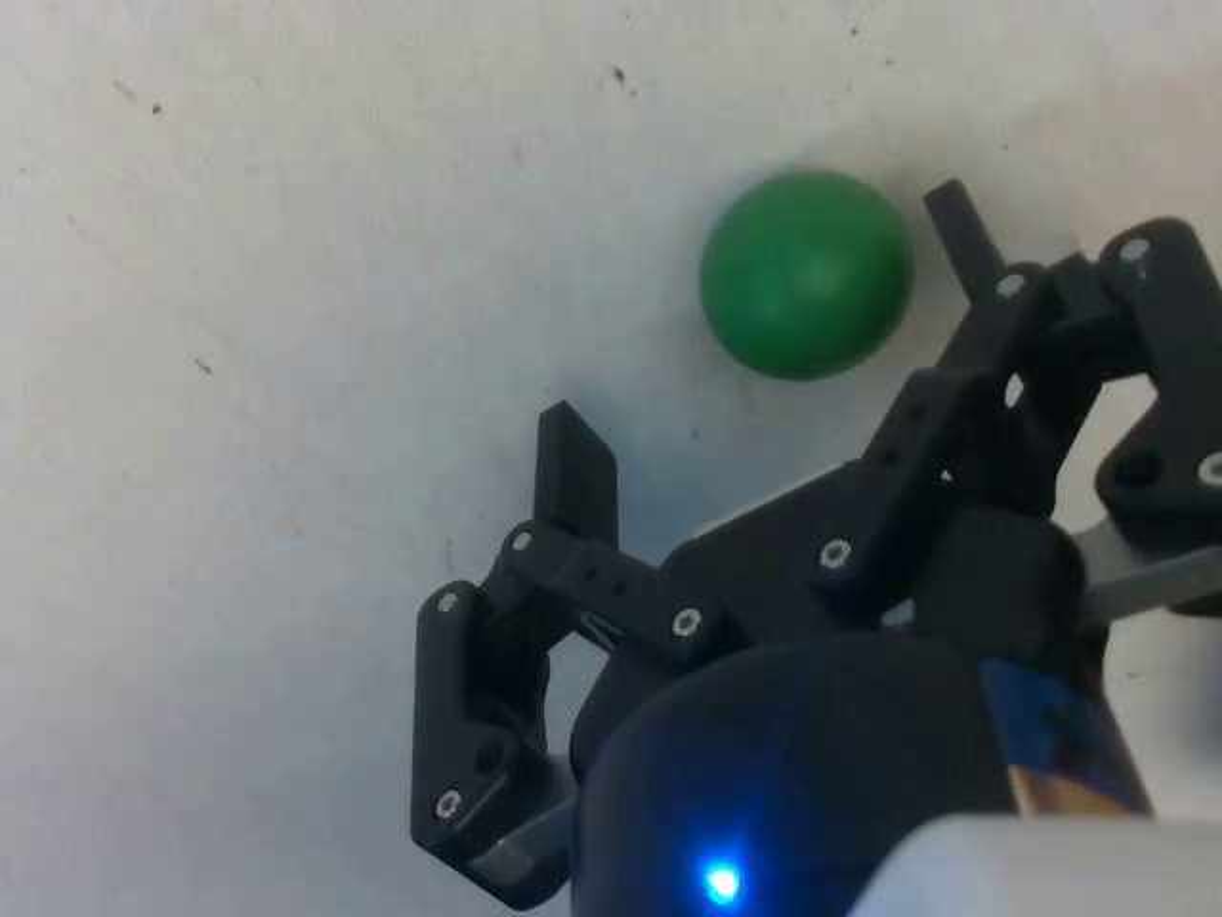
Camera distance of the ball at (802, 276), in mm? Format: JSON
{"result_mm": 221}
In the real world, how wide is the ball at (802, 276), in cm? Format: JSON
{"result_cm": 4.2}
